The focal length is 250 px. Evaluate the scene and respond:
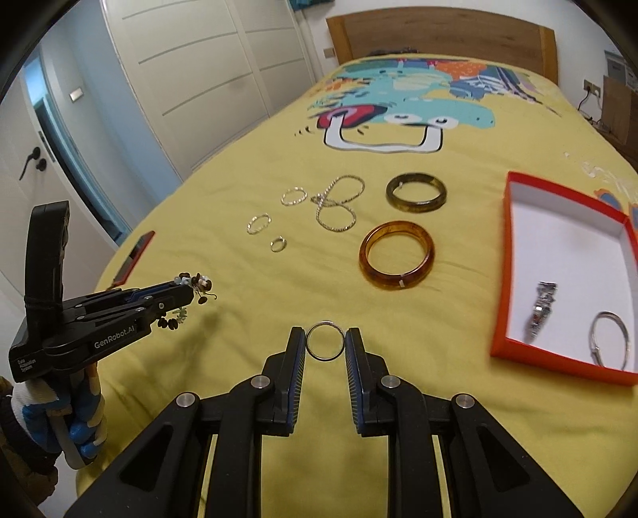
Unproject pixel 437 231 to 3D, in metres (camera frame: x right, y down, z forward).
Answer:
(0.117, -0.043, 0.236)

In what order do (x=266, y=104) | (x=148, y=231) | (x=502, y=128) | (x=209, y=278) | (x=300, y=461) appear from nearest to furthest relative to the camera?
(x=300, y=461) → (x=209, y=278) → (x=502, y=128) → (x=148, y=231) → (x=266, y=104)

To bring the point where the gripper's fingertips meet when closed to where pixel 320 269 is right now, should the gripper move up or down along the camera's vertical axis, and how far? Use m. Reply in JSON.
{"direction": "up", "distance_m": 0.039}

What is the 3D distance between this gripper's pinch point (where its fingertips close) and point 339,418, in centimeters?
8.3

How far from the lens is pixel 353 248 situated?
258mm

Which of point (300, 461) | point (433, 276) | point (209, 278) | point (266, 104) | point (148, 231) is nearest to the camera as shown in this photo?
point (300, 461)

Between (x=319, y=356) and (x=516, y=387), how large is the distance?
16.6cm

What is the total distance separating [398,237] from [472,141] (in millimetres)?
271

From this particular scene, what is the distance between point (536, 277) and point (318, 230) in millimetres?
245

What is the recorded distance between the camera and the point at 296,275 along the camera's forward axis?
0.26 m

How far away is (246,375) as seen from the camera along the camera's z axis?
205 mm

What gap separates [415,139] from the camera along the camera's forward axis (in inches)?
14.41

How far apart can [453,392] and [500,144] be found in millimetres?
412

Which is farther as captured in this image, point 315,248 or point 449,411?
point 315,248

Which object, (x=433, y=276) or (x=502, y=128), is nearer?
(x=433, y=276)

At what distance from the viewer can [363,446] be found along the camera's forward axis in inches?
5.69

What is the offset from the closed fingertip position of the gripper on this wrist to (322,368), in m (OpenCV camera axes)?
(-0.003, 0.043, 0.063)

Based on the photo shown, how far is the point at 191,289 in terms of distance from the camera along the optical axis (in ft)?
0.65

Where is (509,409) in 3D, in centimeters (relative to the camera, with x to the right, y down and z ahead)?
(13.4, 10.0, 11.9)

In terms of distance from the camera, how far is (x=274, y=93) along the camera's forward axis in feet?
3.99

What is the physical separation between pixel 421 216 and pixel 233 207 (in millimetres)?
298

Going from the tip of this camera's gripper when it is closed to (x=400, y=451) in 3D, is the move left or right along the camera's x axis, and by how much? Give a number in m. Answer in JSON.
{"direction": "right", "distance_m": 0.018}

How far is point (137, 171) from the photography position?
999 millimetres

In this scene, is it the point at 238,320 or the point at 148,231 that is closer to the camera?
the point at 238,320

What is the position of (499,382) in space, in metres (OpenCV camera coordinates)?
(0.129, 0.082, 0.135)

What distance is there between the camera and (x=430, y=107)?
1.568 feet

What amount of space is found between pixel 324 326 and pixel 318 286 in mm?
44
